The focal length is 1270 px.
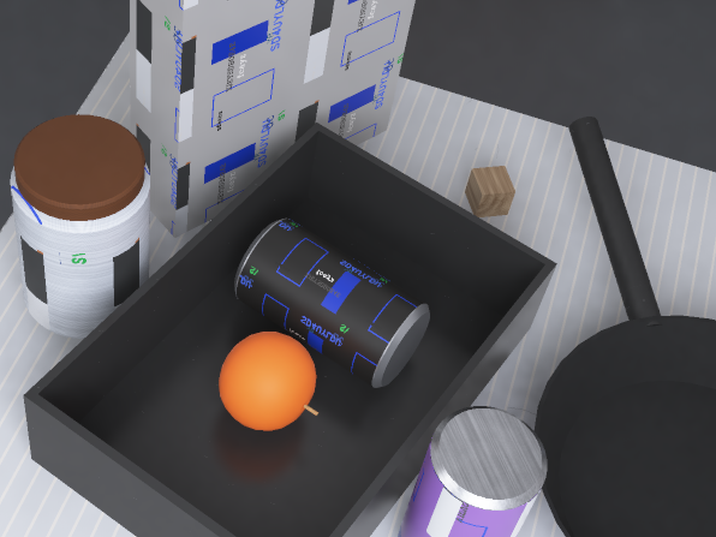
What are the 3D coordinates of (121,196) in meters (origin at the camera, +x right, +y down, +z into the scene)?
(-0.143, -0.044, 0.762)

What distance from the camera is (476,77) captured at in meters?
2.16

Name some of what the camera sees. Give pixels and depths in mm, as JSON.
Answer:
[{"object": "cube", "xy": [489, 191], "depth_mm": 957}, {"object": "jar", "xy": [81, 220], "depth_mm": 760}, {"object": "can", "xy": [470, 500], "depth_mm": 685}]

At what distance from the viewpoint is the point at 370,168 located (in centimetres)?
89.8

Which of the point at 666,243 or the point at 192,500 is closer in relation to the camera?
the point at 192,500

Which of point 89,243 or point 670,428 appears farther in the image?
point 670,428

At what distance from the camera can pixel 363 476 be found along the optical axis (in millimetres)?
818

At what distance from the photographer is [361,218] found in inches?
36.98

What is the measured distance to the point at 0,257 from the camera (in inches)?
35.03

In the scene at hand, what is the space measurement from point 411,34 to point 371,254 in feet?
4.37

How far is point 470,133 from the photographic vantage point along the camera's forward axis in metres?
1.03

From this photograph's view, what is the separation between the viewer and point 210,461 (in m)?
0.81

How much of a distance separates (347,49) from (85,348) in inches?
11.56

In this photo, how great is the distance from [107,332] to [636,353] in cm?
36.4

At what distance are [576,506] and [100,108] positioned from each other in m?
0.47

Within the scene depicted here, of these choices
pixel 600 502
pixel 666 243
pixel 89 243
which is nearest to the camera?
pixel 89 243

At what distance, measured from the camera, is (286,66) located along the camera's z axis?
2.844 ft

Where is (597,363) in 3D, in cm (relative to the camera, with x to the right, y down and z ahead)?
(16.3, 6.5, 86.9)
